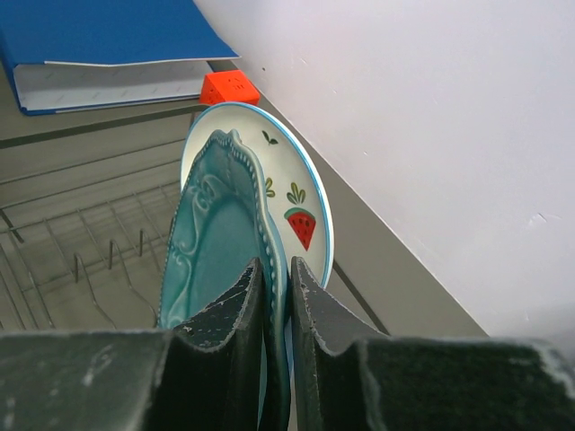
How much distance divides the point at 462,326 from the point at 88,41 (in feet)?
2.02

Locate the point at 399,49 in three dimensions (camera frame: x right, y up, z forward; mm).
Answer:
(137, 207, 428)

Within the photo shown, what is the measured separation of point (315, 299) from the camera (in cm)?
9.9

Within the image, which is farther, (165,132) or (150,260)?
(165,132)

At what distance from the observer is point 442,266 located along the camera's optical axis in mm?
515

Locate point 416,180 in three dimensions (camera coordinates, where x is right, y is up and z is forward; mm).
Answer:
(179, 53, 486)

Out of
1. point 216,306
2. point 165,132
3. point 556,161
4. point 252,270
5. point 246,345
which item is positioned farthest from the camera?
point 165,132

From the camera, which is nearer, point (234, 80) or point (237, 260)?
point (237, 260)

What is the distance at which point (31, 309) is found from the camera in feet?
1.04

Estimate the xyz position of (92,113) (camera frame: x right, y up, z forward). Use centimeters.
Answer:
(-25.3, 13.6, 45.3)

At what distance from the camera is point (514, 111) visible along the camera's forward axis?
1.230 feet

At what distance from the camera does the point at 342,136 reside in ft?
1.76

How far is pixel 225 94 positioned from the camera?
0.49 m

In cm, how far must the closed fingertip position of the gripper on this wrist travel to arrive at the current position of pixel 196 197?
11.5

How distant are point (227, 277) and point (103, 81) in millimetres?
403

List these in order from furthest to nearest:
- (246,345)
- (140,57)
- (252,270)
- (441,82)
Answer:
(140,57)
(441,82)
(252,270)
(246,345)

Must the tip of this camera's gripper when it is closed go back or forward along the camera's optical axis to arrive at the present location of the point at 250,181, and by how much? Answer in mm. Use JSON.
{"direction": "forward", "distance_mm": 20}

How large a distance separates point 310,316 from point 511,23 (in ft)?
1.32

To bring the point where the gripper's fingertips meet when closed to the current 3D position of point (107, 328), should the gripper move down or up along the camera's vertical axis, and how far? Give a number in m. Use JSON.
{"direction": "down", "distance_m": 0.084}

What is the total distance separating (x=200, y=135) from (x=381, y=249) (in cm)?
31.1

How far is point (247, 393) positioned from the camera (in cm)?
7.5

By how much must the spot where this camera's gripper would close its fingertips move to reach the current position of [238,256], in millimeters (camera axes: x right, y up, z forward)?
(-25, -2, 57)

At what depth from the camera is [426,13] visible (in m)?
0.39

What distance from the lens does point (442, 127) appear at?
43.3 cm

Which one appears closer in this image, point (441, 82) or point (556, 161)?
point (556, 161)

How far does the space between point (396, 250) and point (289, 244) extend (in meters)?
0.28

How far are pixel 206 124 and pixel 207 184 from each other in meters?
0.12
